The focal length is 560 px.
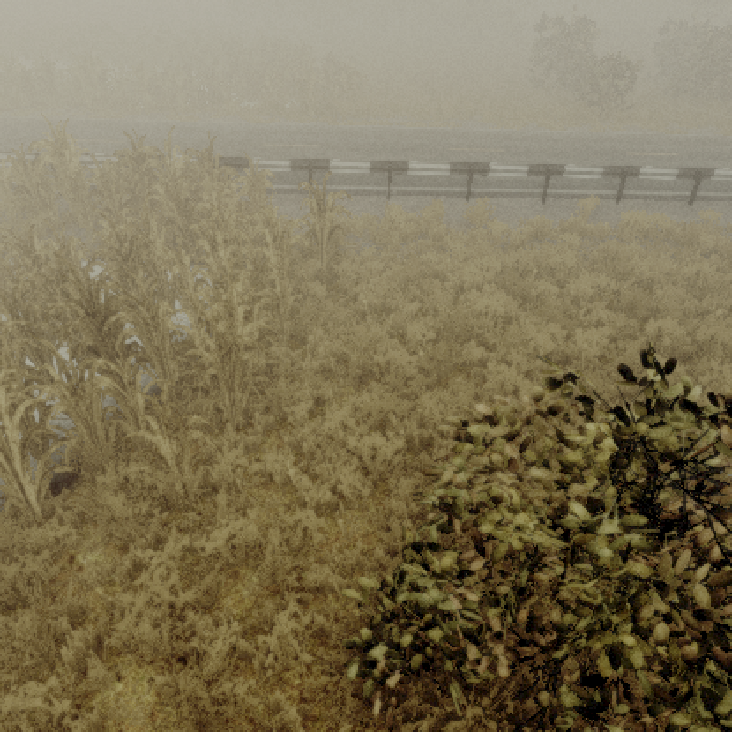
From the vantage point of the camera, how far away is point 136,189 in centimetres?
1157

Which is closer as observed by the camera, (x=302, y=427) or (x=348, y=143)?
(x=302, y=427)

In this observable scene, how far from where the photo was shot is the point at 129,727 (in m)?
4.52

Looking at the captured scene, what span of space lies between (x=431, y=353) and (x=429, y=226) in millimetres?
5099

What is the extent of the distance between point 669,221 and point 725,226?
227 cm

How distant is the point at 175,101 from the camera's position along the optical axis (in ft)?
77.2

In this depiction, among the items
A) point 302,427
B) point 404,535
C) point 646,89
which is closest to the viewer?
point 404,535

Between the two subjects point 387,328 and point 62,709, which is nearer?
point 62,709

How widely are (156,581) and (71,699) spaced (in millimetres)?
1006

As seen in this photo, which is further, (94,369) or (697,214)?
(697,214)

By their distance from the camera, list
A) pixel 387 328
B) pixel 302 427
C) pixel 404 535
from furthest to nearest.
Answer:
pixel 387 328 → pixel 302 427 → pixel 404 535

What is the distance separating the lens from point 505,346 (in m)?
8.46

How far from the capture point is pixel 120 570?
212 inches

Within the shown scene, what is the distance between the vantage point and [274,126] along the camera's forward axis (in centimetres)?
2020

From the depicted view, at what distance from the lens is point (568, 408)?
385 centimetres

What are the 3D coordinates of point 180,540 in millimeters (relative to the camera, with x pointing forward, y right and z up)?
(5602, -1816, -1727)

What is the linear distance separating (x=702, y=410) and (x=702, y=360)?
216 inches

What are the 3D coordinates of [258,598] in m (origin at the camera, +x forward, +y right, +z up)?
(5.46, -1.03, -2.26)

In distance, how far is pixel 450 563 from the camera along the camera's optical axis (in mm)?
3567

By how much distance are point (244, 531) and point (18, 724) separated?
2135 millimetres

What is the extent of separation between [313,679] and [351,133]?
1832 centimetres

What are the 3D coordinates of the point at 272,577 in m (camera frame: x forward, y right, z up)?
(5.52, -0.90, -2.07)

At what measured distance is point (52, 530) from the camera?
6.07 m
